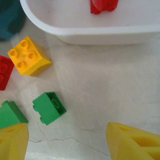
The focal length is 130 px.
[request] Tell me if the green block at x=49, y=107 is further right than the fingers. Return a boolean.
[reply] false
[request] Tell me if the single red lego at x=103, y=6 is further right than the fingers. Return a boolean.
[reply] true
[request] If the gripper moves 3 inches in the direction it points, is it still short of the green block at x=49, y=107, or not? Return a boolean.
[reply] false
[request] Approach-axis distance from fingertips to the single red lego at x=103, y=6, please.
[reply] 0.086 metres
